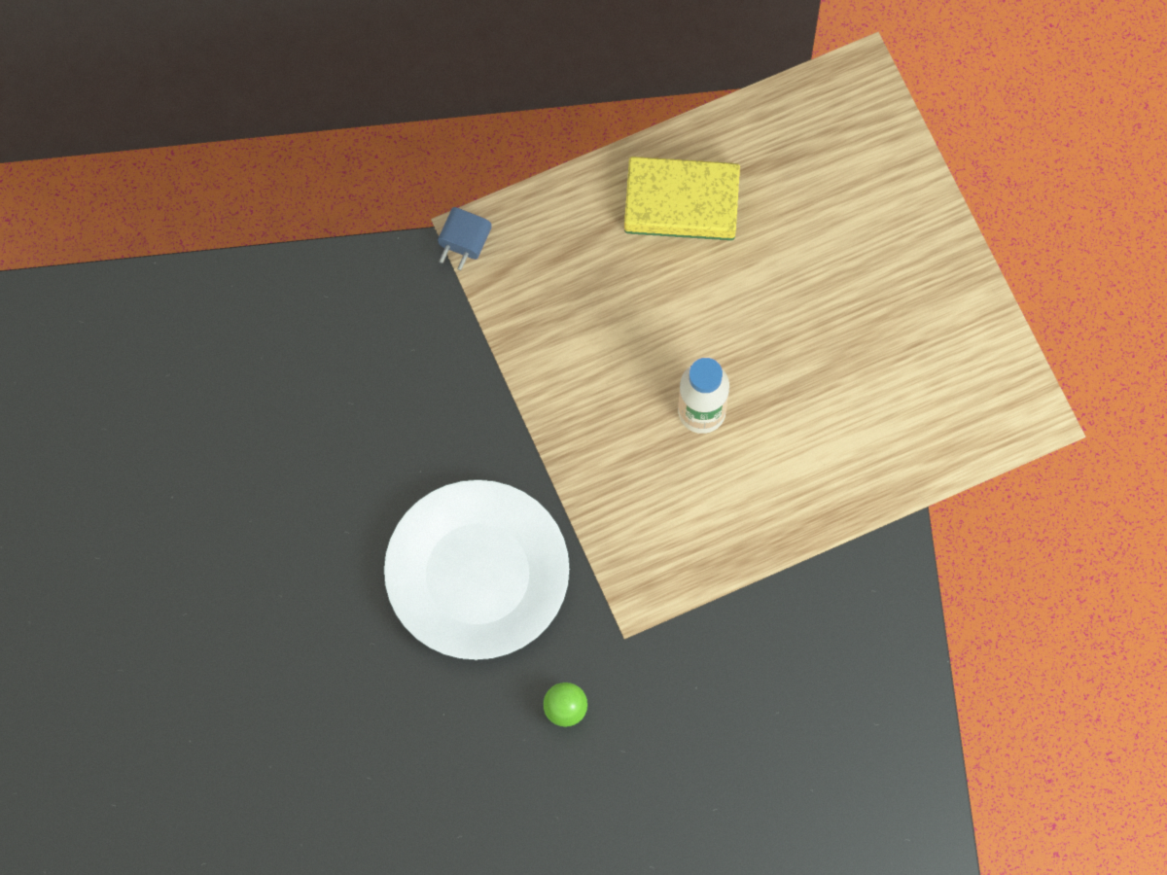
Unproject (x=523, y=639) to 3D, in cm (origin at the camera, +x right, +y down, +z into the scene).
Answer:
(-5.4, 18.4, 295.0)

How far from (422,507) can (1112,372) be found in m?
1.02

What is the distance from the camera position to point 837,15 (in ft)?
12.45

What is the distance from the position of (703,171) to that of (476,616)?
0.48 metres

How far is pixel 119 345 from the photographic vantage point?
10.014ft

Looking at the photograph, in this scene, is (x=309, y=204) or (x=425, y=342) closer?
(x=425, y=342)

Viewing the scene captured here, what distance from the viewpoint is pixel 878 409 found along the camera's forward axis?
9.938 feet

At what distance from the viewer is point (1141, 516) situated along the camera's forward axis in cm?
362.2

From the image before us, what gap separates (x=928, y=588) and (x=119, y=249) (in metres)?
1.18

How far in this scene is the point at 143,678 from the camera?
296.2 centimetres

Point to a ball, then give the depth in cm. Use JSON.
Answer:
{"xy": [565, 704], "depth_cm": 291.3}

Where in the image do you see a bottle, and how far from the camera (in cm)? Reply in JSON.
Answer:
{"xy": [703, 396], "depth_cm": 293.3}

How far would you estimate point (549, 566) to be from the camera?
9.763 feet

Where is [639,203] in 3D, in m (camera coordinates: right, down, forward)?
(0.053, -0.221, 3.056)

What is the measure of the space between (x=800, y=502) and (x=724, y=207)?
29.0 centimetres

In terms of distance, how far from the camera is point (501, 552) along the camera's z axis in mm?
2990

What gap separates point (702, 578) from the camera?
9.790ft

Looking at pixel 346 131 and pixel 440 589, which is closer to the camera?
pixel 440 589
